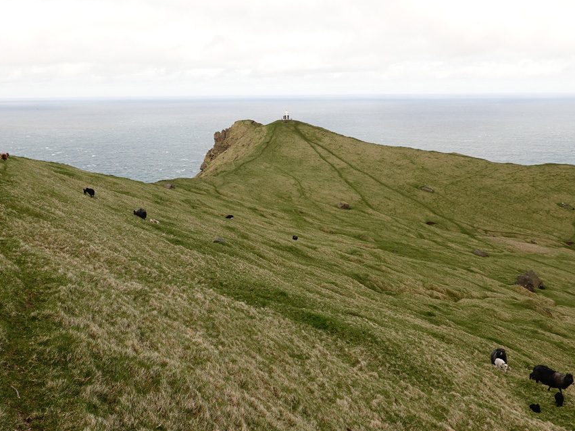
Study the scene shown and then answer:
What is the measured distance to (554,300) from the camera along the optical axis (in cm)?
6734

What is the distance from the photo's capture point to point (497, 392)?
2735cm

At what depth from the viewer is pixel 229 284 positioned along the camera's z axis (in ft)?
103

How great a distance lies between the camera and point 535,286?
7366cm

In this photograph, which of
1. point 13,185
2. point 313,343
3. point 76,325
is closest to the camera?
point 76,325

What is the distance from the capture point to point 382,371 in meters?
25.0

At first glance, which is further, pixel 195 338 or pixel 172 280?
pixel 172 280

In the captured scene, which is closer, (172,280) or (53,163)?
(172,280)

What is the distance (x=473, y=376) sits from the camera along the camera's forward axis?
28138mm

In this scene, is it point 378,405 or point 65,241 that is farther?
point 65,241

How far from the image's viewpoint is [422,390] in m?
24.2

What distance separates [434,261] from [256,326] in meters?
62.4

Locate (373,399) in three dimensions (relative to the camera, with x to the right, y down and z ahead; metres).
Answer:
(4.97, 10.75, 20.92)

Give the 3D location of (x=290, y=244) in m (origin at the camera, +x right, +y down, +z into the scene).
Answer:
(0.47, 4.79, 57.13)

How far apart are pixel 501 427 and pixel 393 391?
21.9 ft

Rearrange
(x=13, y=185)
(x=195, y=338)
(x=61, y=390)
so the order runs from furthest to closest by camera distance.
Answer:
1. (x=13, y=185)
2. (x=195, y=338)
3. (x=61, y=390)

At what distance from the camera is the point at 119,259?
1107 inches

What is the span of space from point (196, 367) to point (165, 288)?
1022 centimetres

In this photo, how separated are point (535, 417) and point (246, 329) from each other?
21203mm

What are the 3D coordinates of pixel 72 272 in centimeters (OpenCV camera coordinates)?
(-1348, 361, 2218)

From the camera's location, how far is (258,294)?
102 feet

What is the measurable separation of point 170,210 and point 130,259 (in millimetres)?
31387

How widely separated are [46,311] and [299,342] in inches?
597
